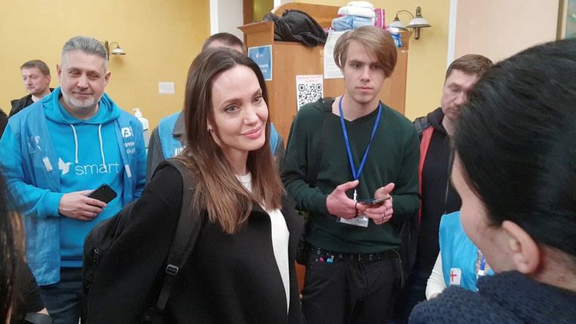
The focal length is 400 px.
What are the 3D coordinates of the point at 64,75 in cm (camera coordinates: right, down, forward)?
(-116, -45, 210)

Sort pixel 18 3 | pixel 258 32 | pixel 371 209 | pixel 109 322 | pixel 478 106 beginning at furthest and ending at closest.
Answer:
1. pixel 18 3
2. pixel 258 32
3. pixel 371 209
4. pixel 109 322
5. pixel 478 106

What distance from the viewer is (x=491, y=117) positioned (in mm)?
520

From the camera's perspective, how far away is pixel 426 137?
7.18 ft

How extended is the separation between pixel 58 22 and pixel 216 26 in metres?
2.58

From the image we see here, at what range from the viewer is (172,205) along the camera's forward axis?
3.83 ft

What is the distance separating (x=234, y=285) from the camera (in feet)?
4.05

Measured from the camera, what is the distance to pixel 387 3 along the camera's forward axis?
5.40m

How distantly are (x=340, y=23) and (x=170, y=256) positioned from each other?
98.0 inches

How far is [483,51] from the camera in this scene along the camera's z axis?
13.9ft

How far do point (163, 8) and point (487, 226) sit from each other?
8056 millimetres

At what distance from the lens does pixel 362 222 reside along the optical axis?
6.19 feet

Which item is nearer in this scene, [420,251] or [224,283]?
[224,283]

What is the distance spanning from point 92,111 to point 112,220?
3.36 feet

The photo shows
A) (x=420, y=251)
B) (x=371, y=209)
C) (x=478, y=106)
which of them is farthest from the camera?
(x=420, y=251)

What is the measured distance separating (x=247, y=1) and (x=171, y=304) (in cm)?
610

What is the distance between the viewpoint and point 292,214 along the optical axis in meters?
1.51

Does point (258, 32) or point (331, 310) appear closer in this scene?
point (331, 310)

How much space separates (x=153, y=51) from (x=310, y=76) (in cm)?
545

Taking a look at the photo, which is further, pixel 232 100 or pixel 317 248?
pixel 317 248

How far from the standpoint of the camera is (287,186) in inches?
80.8

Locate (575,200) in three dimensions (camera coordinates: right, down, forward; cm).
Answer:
(32, 4, 46)

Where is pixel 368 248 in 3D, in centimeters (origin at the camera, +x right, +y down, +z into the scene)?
(38, 41, 190)
